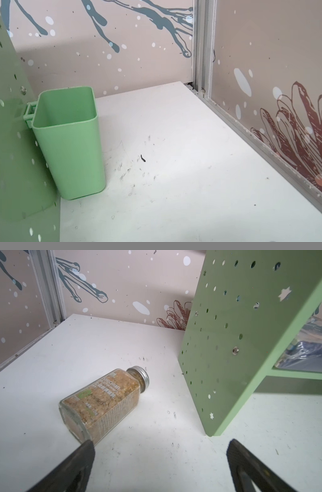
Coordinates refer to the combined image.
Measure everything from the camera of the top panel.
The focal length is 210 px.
the green cup located at x=69, y=143 z distance from camera ... 8.2 inches
the green cup located at x=69, y=143_width ... 2.3 inches
the green cup located at x=69, y=143 measured length ... 5.1 inches
